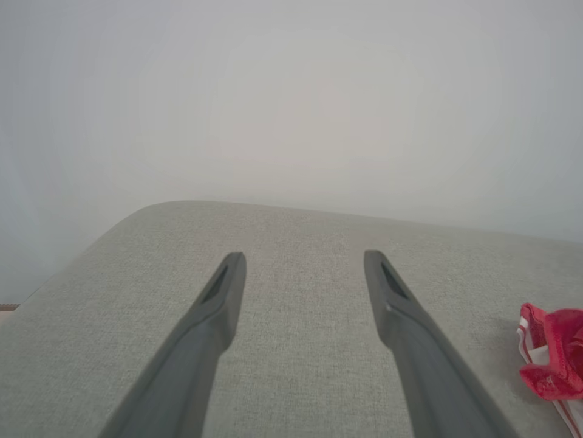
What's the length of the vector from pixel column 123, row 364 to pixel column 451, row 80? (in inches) Approx. 23.7 inches.
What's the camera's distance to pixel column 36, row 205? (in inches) Approx. 26.9 inches.
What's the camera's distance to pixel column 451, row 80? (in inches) Approx. 19.6 inches.
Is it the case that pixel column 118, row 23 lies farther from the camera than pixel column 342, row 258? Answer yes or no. Yes.
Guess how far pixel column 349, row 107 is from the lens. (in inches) Approx. 20.9 inches.
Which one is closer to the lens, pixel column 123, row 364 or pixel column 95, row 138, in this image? Pixel column 123, row 364.
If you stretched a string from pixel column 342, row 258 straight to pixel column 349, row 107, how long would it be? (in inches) Approx. 12.2 inches.
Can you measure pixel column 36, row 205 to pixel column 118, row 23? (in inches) Approx. 18.0 inches.
